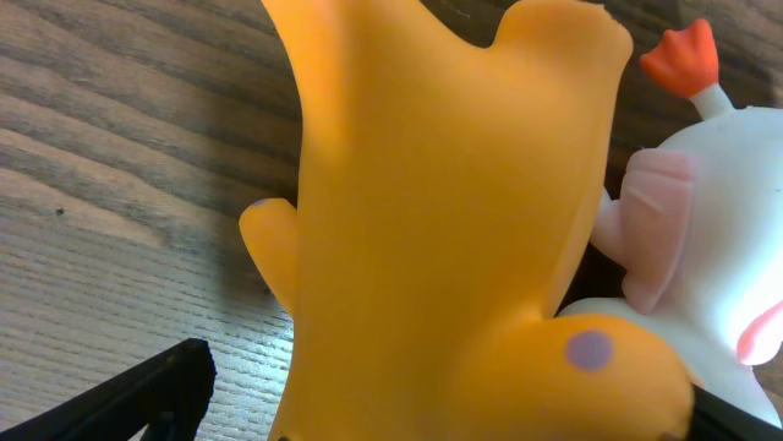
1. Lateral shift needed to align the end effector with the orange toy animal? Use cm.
Right: 0.5 cm
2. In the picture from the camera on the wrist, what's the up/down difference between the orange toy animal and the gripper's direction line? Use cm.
Up: 3.3 cm
